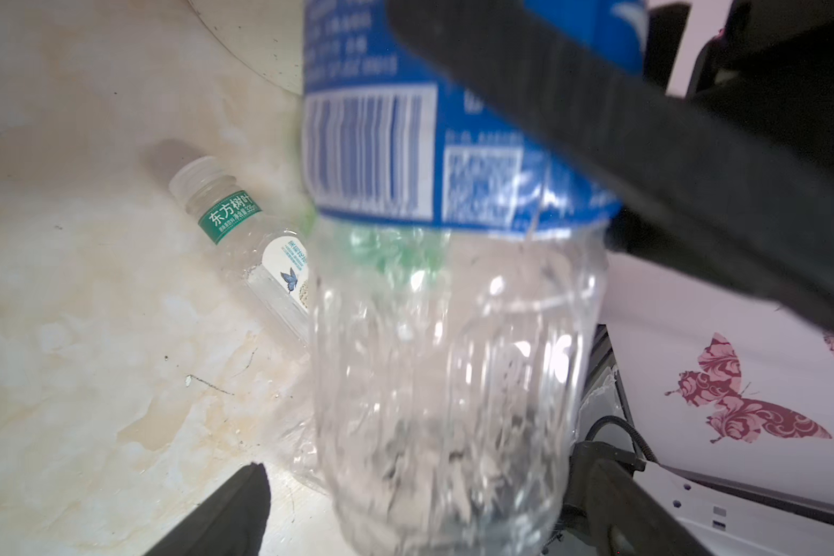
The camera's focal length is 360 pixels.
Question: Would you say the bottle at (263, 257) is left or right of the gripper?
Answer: left

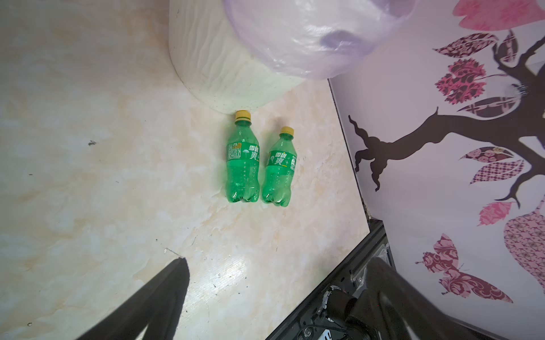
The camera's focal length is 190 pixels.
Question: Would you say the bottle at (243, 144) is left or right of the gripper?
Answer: left

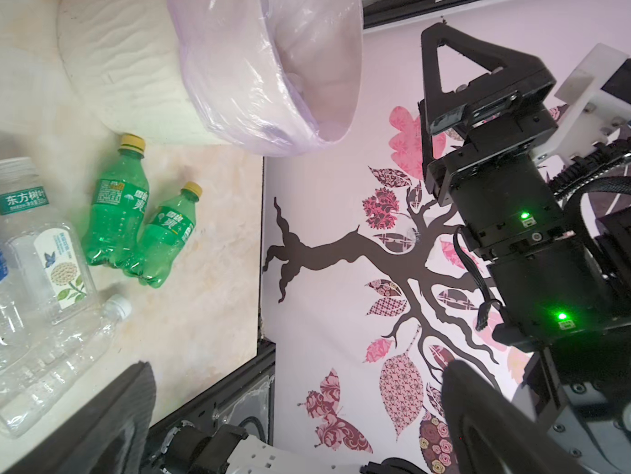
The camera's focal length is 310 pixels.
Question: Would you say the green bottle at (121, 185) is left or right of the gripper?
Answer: left

